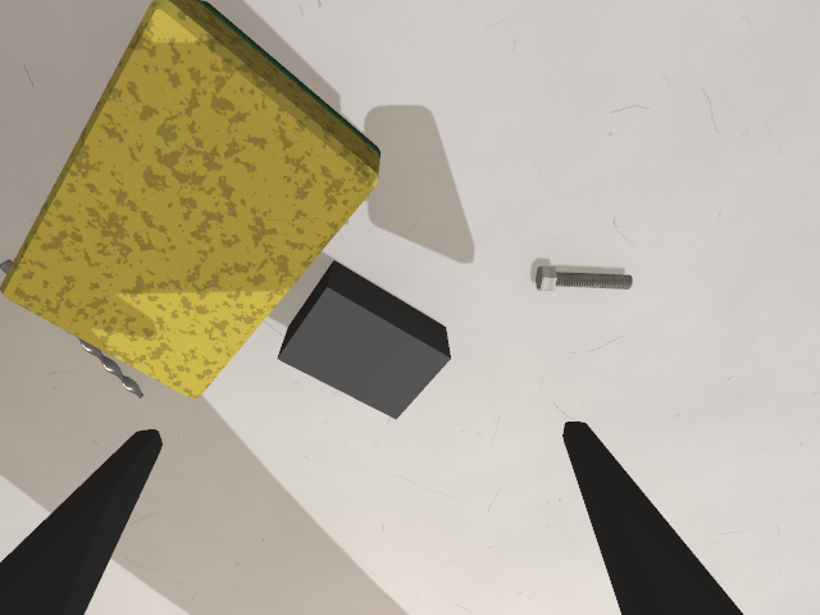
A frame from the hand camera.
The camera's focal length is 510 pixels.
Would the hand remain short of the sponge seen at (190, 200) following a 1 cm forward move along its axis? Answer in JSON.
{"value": true}
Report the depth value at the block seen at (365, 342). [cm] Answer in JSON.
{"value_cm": 16.0}
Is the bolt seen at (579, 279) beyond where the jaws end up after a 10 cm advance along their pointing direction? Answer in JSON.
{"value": false}
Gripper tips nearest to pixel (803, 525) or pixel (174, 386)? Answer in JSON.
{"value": "pixel (174, 386)"}
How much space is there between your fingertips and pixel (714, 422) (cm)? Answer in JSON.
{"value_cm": 16.1}
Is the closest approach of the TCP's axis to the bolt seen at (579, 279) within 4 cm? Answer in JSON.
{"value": false}
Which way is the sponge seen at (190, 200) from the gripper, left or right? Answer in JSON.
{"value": "left"}
